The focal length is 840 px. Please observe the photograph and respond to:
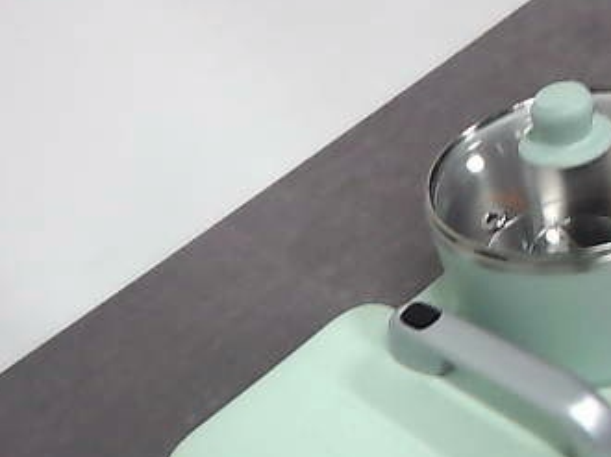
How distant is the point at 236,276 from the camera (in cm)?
73.4

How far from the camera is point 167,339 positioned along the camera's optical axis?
0.693 m

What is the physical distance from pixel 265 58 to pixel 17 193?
10.09 inches

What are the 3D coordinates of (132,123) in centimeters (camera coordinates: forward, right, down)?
(74.5, -14.8, -9.0)

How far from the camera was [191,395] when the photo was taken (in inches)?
24.65

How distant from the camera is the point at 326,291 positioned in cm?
67.3

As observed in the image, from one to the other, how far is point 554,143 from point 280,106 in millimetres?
434

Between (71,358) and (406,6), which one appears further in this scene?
(406,6)

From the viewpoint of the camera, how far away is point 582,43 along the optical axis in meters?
0.864

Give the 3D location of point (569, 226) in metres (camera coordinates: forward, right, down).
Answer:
(0.432, 0.137, -0.001)

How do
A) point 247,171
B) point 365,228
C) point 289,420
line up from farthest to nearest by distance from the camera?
point 247,171 > point 365,228 > point 289,420

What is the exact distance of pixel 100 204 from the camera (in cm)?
74.7

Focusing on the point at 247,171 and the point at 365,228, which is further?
the point at 247,171

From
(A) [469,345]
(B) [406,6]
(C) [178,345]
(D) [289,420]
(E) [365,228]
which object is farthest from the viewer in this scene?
(B) [406,6]

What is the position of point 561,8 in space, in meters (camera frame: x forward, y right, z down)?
(0.944, 0.284, -0.243)

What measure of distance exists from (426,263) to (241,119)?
25.1 centimetres

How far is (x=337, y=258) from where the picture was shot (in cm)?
70.5

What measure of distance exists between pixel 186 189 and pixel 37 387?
0.220 m

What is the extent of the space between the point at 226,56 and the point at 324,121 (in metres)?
0.133

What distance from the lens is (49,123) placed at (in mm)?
702

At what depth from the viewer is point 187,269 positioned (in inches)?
30.37

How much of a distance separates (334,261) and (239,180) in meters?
0.168

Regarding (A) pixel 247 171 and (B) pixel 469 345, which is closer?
(B) pixel 469 345
